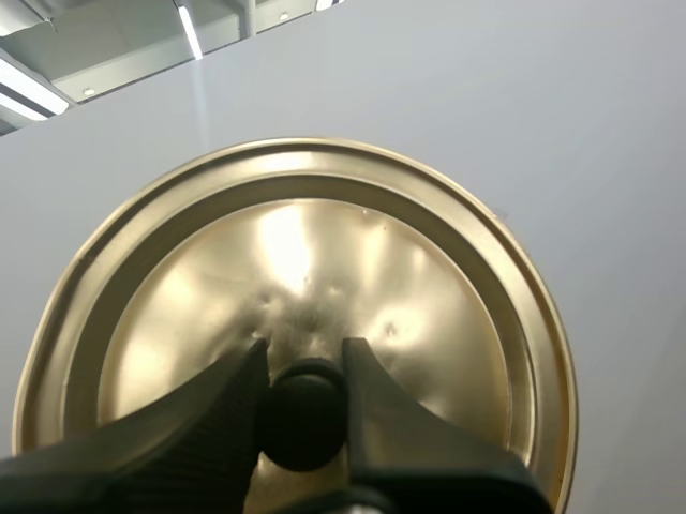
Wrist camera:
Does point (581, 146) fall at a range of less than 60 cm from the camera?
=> yes
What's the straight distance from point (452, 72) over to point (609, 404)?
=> about 35.2 cm
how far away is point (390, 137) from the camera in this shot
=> about 36.7 cm
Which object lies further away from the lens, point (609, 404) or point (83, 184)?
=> point (609, 404)
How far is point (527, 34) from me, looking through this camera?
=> about 38.4 cm
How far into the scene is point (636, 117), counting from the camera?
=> about 39.3 cm
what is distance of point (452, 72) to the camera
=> about 37.4 cm
